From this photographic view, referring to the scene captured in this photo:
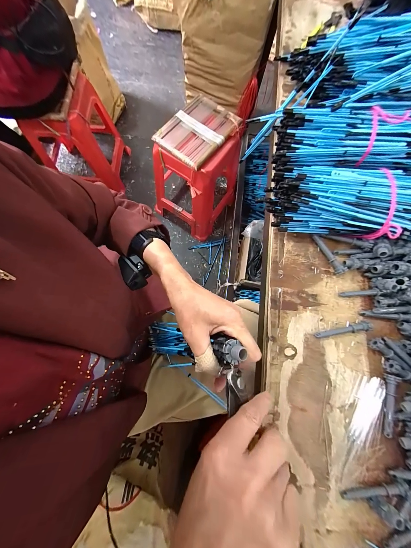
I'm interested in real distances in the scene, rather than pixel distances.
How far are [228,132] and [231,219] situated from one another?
1.784 feet

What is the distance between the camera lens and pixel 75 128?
880 mm

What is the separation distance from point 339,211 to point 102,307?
41.2 cm

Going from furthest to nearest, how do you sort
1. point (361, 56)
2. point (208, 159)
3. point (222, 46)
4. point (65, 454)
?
point (222, 46)
point (208, 159)
point (361, 56)
point (65, 454)

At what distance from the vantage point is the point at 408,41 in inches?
15.49

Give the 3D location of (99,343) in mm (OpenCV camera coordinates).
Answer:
(-118, 77, 212)

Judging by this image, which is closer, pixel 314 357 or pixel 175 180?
pixel 314 357

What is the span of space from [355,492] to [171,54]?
2742 mm

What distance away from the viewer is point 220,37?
85.3 cm

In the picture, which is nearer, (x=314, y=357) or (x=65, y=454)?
(x=65, y=454)

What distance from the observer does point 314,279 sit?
40.5 cm

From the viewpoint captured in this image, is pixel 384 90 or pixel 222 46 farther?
pixel 222 46

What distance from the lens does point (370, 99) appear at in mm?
390

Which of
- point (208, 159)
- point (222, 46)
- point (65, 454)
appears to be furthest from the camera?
point (222, 46)

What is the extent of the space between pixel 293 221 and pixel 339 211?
73mm

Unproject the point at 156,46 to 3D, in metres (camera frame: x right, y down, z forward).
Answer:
(-0.460, -2.061, 1.789)

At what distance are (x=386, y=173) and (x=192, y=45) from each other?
1.062m

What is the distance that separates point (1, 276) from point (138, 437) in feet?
2.103

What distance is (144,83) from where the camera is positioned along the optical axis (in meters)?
1.631

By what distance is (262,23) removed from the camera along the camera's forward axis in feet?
2.743

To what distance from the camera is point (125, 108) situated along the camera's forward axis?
1.522 metres

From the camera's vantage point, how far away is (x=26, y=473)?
0.489 ft

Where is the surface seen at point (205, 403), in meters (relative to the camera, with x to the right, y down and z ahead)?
(-0.004, 0.275, 0.424)
